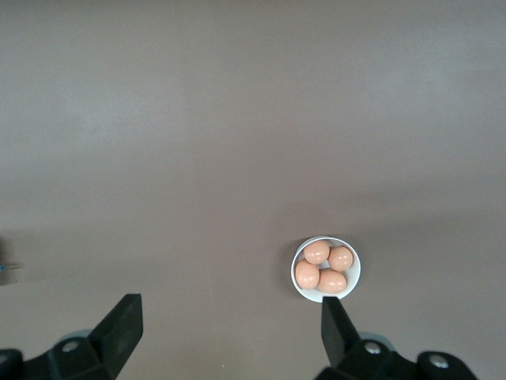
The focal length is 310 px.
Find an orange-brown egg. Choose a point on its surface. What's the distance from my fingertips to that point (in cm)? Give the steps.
Where the fingertips would meet: pixel (234, 302), depth: about 16.4 cm
Orange-brown egg: pixel (333, 281), depth: about 52.0 cm
Ahead = object depth - fingertip depth = 52.0 - 16.4 = 35.6 cm
Right of the fingertips: about 14.4 cm
Down from the fingertips: about 9.4 cm
Straight-line distance = sqrt(ahead^2 + right^2 + down^2) = sqrt(35.6^2 + 14.4^2 + 9.4^2) = 39.5 cm
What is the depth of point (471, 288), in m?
0.57
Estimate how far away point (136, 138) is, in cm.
52.8
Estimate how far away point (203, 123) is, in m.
0.52
